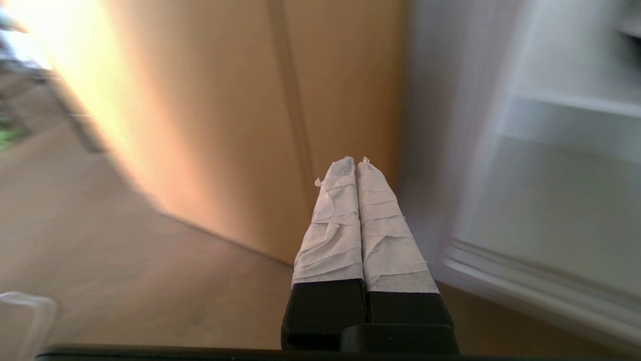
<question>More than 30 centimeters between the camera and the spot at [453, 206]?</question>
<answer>yes</answer>
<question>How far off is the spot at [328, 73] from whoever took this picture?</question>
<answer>approximately 45.7 centimeters</answer>
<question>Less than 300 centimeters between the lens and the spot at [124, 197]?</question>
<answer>yes</answer>
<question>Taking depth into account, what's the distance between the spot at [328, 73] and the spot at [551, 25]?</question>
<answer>approximately 28.9 centimeters</answer>
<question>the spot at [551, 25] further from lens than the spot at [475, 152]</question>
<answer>no</answer>
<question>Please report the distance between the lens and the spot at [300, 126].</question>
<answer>approximately 56.3 centimeters</answer>
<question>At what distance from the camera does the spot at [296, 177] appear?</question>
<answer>approximately 67.5 centimeters</answer>
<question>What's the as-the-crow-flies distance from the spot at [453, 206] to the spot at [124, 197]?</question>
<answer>approximately 122.8 centimeters</answer>
